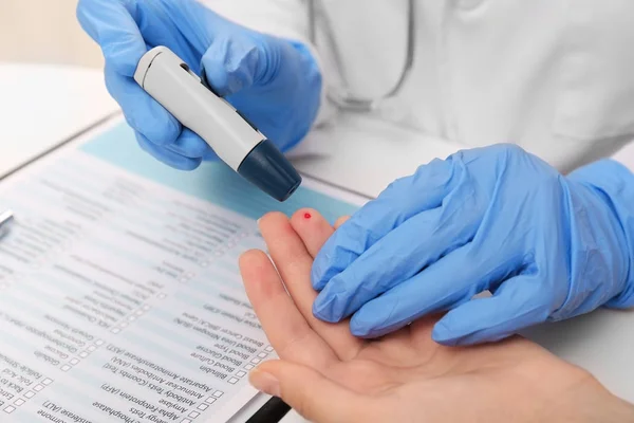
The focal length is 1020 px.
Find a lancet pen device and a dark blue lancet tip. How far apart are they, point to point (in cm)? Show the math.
Lancet pen device: pixel (217, 123), depth: about 44.4 cm
Dark blue lancet tip: pixel (269, 171), depth: about 43.9 cm
Difference across the image: about 3.1 cm
Depth difference = 44.4 - 43.9 = 0.5 cm
Straight-line distance = sqrt(difference across the image^2 + depth difference^2) = sqrt(3.1^2 + 0.5^2) = 3.1 cm
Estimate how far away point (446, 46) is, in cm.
53.9
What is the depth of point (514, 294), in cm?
40.0
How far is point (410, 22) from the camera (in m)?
0.540
